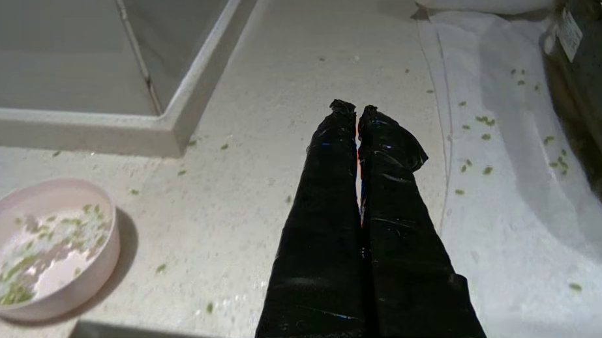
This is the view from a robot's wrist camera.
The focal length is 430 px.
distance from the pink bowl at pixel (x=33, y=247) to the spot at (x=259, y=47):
36.8 cm
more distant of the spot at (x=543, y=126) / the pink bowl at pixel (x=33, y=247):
the spot at (x=543, y=126)
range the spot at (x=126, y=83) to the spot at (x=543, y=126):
42.5 cm
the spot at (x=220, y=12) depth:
56.7 cm
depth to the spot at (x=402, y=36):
58.9 cm
